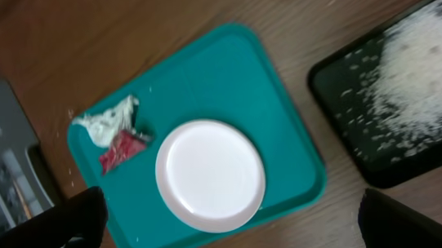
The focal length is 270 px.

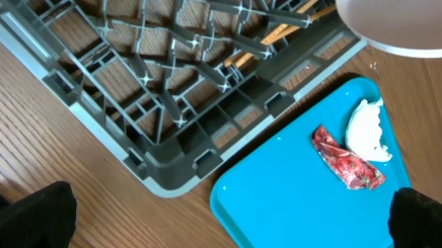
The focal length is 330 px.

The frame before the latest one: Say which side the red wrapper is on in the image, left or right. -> left
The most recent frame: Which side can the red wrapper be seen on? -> right
